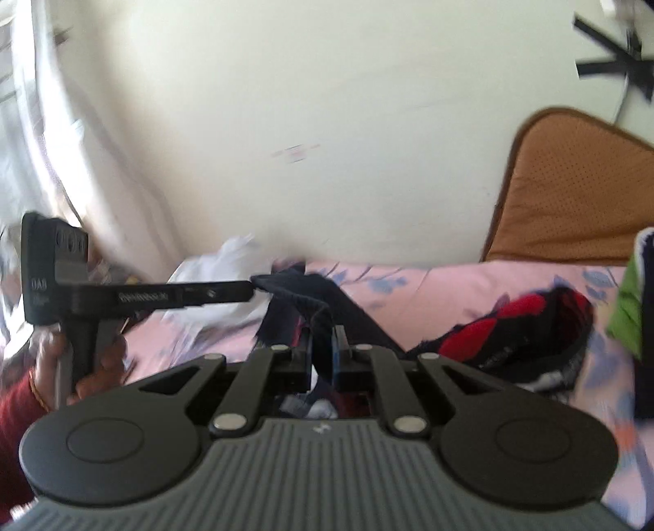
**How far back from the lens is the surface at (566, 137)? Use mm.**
The camera is 239 mm from the surface at (566, 137).

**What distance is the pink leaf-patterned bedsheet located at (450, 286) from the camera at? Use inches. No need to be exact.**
Around 14 in.

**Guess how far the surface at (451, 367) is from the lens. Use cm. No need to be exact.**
Roughly 8 cm from the viewpoint.

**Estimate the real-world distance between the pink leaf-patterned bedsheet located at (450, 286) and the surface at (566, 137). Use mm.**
About 243 mm apart.

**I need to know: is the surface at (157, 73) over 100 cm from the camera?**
no

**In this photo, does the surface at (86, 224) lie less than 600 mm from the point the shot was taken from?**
no

